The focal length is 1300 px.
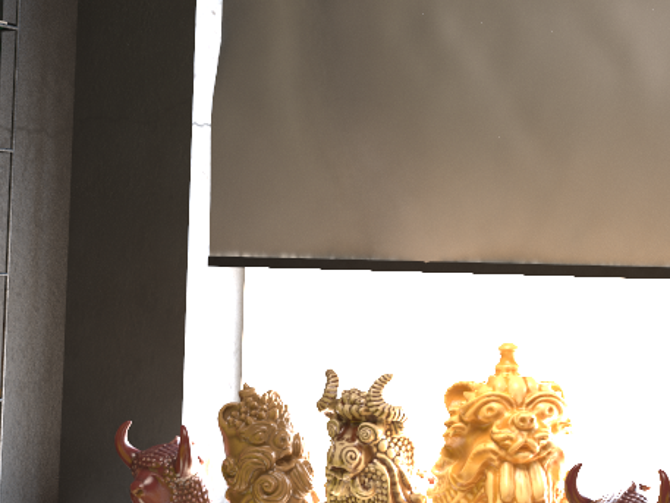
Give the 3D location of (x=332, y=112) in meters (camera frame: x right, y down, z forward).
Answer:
(-0.01, -0.38, 3.51)

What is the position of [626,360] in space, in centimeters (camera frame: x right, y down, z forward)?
(76, 28, 336)

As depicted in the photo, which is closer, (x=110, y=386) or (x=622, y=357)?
(x=622, y=357)

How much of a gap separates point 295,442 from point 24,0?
65.3 inches

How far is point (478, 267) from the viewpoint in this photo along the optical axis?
3.27 meters

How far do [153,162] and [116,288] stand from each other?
38cm

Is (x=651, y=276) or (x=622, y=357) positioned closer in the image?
(x=651, y=276)

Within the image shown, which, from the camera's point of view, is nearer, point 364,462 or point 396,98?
point 364,462

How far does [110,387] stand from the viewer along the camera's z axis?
3869 mm

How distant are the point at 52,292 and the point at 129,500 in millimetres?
642

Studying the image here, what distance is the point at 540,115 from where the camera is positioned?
125 inches

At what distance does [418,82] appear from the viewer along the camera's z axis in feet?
10.9

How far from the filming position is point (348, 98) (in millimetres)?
3451

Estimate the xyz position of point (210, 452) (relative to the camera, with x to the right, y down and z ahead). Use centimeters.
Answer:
(-35, 58, 386)

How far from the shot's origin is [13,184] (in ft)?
12.4

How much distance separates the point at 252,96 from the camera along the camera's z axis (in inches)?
143

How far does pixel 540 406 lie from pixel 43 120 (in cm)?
196

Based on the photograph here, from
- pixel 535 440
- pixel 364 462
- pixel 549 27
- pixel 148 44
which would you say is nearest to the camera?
pixel 535 440

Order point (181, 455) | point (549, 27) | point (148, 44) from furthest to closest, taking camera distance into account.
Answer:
1. point (148, 44)
2. point (549, 27)
3. point (181, 455)

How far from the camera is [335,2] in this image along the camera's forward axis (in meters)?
3.48

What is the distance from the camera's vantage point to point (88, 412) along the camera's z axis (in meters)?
3.91

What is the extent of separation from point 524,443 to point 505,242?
2.88ft

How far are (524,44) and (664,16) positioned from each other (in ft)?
1.20
